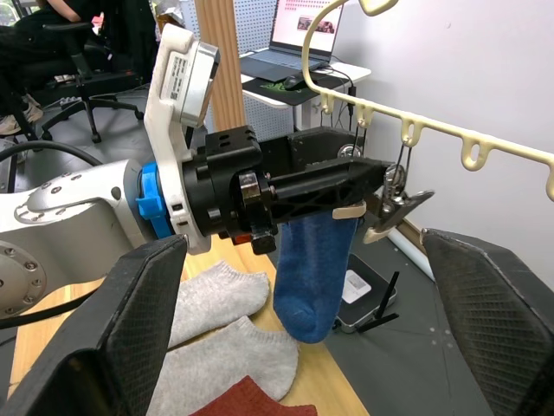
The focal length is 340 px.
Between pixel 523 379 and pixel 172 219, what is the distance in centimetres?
14.1

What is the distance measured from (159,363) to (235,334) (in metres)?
0.268

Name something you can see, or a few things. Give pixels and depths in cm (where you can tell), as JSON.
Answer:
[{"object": "seated person", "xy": [39, 24]}, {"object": "blue sock", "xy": [311, 263], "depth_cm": 24.4}]

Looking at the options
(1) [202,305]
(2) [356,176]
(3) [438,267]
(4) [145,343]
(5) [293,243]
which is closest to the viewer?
(4) [145,343]

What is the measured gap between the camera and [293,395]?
11.52 inches

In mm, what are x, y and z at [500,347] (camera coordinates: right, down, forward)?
(47, 30, 70)

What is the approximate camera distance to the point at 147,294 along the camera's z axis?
0.242 ft

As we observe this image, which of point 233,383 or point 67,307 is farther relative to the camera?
point 233,383

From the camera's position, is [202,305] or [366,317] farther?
[366,317]

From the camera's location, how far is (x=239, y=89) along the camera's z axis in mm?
379

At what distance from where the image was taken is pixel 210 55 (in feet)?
0.502

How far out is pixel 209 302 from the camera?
0.360 metres

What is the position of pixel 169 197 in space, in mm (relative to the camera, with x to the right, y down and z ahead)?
(-51, -4, 161)

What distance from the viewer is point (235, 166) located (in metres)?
0.162

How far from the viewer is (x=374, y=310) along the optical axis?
1.008 metres

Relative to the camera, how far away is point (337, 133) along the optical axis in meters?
0.196

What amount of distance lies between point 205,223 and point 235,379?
0.190 metres

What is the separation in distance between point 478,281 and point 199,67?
13.6 cm
